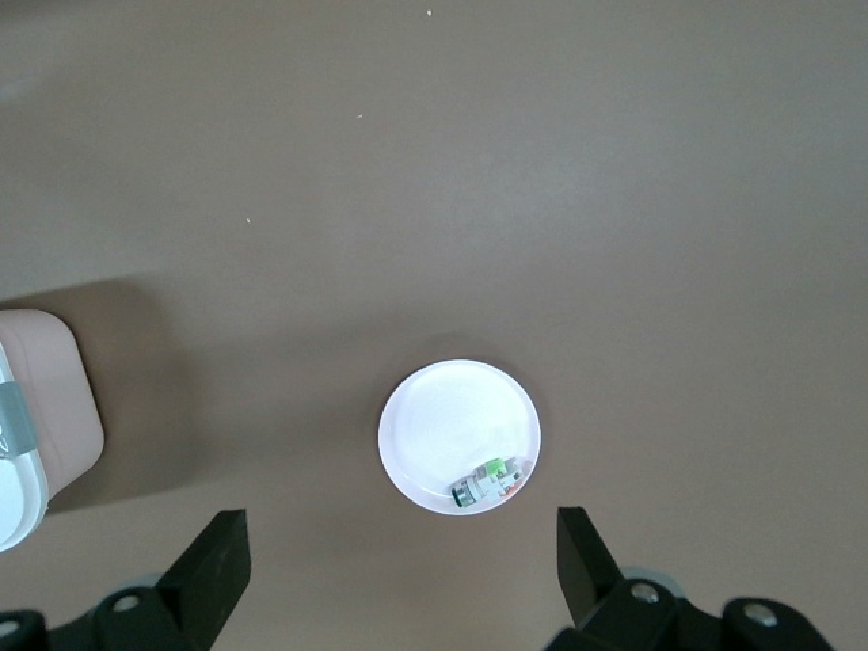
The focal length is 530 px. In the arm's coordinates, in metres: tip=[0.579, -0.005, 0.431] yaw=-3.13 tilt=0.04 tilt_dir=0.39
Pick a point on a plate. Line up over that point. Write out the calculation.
Plate: pixel (459, 414)
Spot straight below the gripper: (436, 330)
Offset right in the picture ≈ 0.024 m
Offset up in the picture ≈ -0.097 m
Picture right, in the arm's axes = (cos(yaw), sin(yaw)) = (cos(-3.13), sin(-3.13)) = (-1.000, -0.012)
Picture up, in the arm's axes = (-sin(yaw), cos(yaw)) = (0.012, -1.000)
Move = offset right × picture right + offset up × picture up = 0.024 × (-1.000, -0.012) + (-0.097) × (0.012, -1.000) = (-0.025, 0.097) m
Target = tip + move = (0.579, -0.005) + (-0.025, 0.097) = (0.554, 0.092) m
Length of the move = √((-0.025)² + 0.097²) = 0.100 m
Lined up to begin with (within 0.02 m)? 0.100 ≥ 0.02, so no
